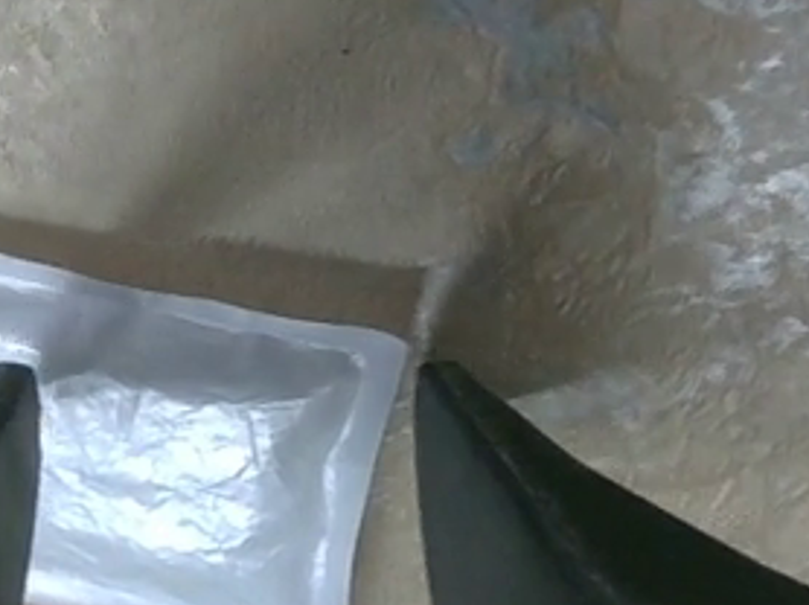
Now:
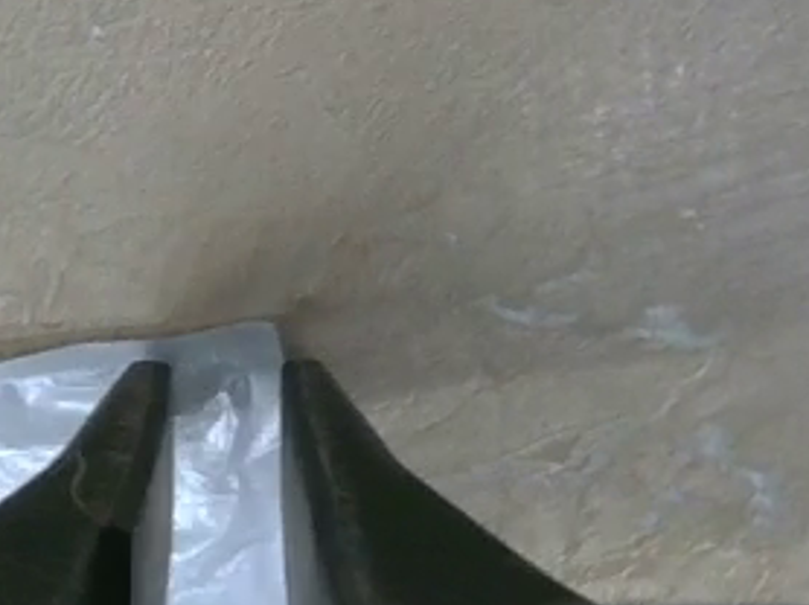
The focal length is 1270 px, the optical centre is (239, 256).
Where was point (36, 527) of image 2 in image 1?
on the gripper
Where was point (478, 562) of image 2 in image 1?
on the gripper
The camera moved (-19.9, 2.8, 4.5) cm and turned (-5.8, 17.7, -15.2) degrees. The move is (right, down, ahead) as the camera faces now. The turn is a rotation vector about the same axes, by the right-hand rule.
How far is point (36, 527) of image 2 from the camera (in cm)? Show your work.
In image 1: it moves with the camera, so can't triangulate
Depth by eye: about 9.4 cm
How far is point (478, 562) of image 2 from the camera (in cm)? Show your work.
In image 1: it moves with the camera, so can't triangulate
Depth by eye: about 8.7 cm
